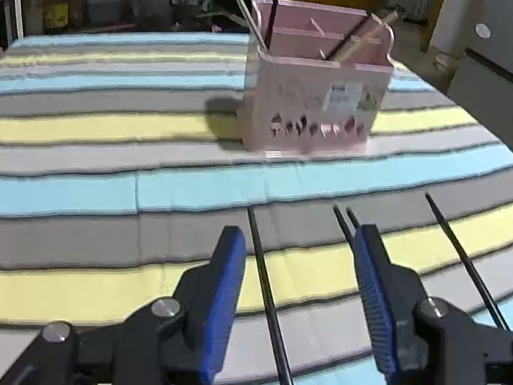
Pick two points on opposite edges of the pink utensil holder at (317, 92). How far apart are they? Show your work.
True size ≈ 17.2 cm
Edges: (306, 154), (328, 6)
Apparent size = √((328 - 306)² + (154 - 6)²) = 150 px
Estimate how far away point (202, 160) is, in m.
0.363
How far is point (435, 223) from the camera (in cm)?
35.2
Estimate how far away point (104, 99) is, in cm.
41.0
